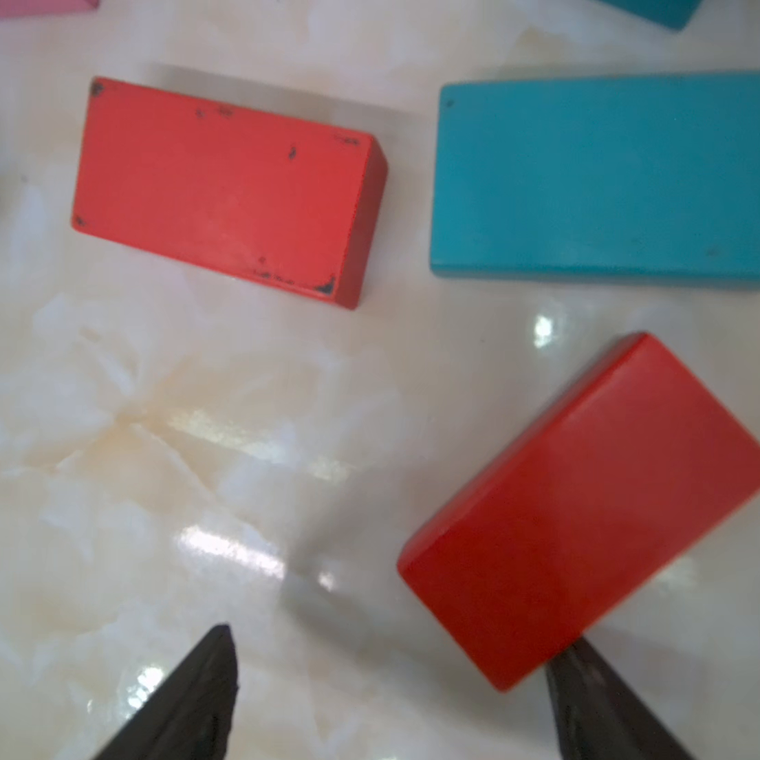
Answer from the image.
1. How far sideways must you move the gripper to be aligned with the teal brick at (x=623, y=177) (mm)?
For the teal brick at (x=623, y=177): 38 millimetres to the right.
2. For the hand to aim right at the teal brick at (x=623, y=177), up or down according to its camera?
Up, in the camera frame.
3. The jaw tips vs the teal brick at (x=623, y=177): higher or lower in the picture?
The jaw tips are lower in the picture.
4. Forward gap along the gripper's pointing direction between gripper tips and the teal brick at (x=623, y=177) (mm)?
Approximately 21 millimetres.
